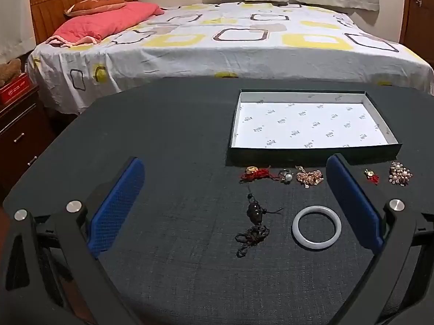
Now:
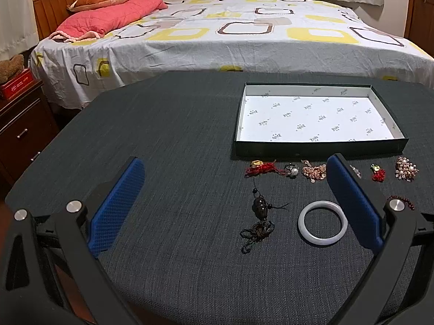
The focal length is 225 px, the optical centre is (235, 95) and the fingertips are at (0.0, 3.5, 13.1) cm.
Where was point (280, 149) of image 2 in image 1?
[274, 155]
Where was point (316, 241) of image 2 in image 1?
[310, 245]
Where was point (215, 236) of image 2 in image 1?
[210, 240]
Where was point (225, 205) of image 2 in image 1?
[220, 210]
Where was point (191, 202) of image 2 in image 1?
[186, 207]
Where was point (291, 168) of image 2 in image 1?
[285, 174]
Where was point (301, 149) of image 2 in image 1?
[295, 155]
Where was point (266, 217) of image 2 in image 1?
[261, 221]
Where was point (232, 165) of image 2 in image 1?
[227, 171]
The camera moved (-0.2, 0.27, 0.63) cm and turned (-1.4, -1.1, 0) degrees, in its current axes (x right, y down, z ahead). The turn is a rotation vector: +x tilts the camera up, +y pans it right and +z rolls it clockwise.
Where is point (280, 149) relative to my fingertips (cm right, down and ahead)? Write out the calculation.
In image 1: (274, 155)
Lens distortion: small
With the camera's turn undone = (274, 155) rotated by (1.4, 1.1, 0) degrees = (278, 149)
Parallax in x = 278 - 280 = -2 px, too small to triangulate
Depth ≈ 35.6 cm
Right of the camera ≈ 7.4 cm
Down from the camera ≈ 8.8 cm
Offset = (right, down, depth) - fingertips = (7.4, 8.8, 35.6) - (0.0, 3.5, 13.1) = (7.4, 5.3, 22.5) cm
Between the fingers? no
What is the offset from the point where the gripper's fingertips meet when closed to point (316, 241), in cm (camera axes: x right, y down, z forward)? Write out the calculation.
In image 1: (310, 245)
Lens distortion: too large to triangulate
Depth ≈ 22.3 cm
Right of the camera ≈ 10.0 cm
Down from the camera ≈ 18.1 cm
Offset = (right, down, depth) - fingertips = (10.0, 18.1, 22.3) - (0.0, 3.5, 13.1) = (10.0, 14.6, 9.2) cm
Between the fingers? no
